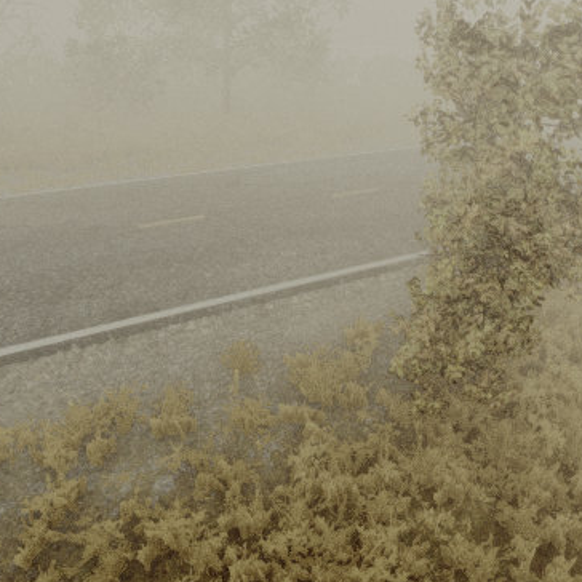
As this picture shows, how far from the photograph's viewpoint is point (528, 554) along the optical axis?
17.5 feet

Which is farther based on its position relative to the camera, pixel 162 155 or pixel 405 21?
pixel 405 21

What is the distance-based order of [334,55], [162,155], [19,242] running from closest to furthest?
[19,242] < [162,155] < [334,55]

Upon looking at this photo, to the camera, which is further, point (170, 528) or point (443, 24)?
point (443, 24)

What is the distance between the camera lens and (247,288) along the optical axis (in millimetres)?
10087

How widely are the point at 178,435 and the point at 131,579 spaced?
1.81 m

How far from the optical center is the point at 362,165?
16.3 metres

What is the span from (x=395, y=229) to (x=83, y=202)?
8016 millimetres

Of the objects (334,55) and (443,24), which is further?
(334,55)

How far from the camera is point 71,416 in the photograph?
7634 millimetres

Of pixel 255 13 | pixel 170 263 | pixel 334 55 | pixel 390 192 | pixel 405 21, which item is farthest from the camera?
pixel 405 21

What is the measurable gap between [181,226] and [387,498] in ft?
26.5

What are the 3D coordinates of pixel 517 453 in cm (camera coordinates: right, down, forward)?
(300, 213, 658)

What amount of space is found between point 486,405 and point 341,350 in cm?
262

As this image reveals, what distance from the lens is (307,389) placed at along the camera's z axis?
7494mm

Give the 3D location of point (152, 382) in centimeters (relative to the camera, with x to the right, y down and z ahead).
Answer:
(-205, 137, 816)

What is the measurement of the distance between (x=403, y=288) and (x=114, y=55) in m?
16.9

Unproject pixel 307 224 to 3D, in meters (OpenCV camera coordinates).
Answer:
(0.45, -1.63, 12.33)

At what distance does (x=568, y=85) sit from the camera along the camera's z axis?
18.5 feet

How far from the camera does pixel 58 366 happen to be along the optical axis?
27.9ft

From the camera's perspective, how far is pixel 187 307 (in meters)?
9.59

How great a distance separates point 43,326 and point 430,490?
22.2 feet
